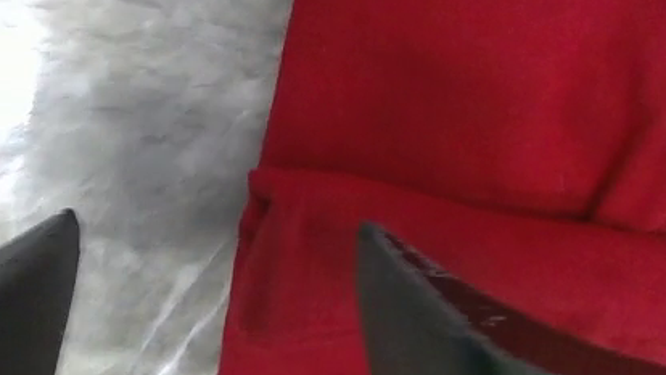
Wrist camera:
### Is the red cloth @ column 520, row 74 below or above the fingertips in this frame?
above

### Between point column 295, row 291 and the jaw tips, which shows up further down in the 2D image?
point column 295, row 291

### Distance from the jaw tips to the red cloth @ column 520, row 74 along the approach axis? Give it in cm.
about 4.6 centimeters

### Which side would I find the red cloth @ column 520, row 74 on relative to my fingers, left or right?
right

